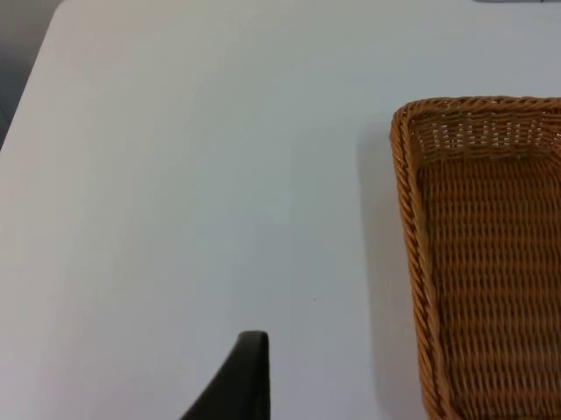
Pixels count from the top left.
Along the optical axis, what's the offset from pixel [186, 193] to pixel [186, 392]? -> approx. -10.2 centimeters
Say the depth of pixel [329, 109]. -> approx. 56.4 centimeters
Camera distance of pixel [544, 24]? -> approx. 62.8 centimeters
